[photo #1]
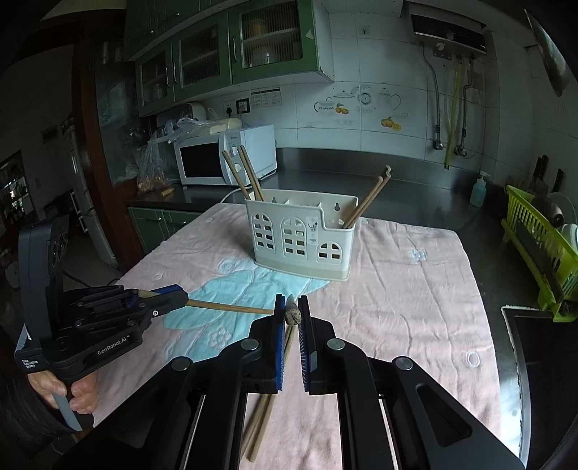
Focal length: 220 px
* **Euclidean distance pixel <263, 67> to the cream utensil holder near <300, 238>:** 737mm
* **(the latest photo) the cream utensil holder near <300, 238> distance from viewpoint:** 381mm
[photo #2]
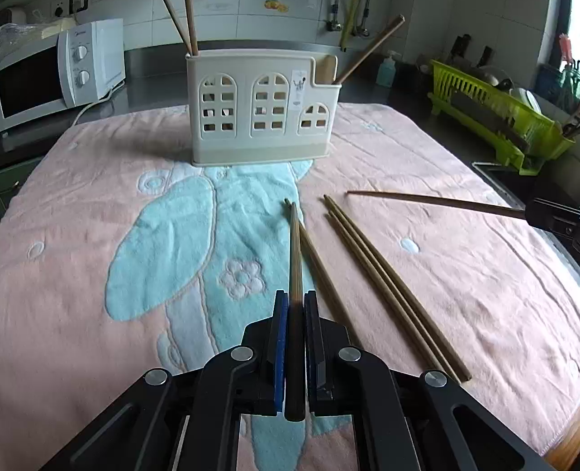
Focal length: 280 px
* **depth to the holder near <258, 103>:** 304mm
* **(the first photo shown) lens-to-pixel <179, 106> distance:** 1010mm
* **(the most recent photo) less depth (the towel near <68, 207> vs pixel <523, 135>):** the towel near <68, 207>
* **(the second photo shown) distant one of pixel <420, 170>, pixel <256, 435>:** pixel <420, 170>
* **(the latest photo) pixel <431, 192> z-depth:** 353mm
